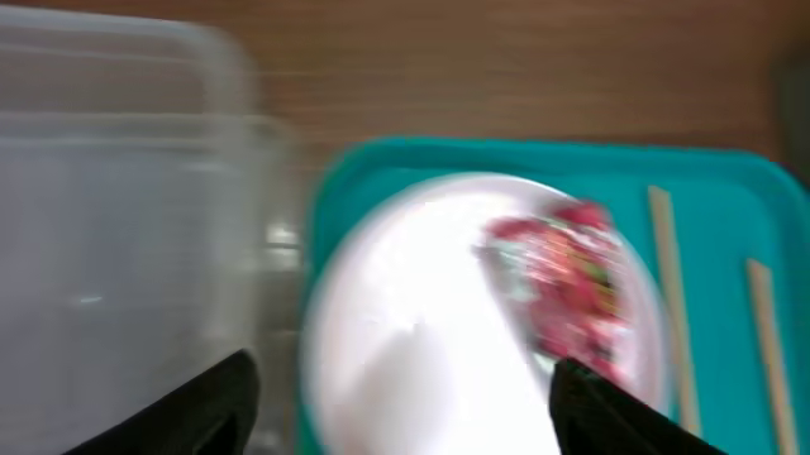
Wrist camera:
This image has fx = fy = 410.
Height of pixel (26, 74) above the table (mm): 53
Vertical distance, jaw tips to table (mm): 132
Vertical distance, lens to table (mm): 231
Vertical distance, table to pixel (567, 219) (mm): 26
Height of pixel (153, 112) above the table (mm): 20
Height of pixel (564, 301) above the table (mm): 23
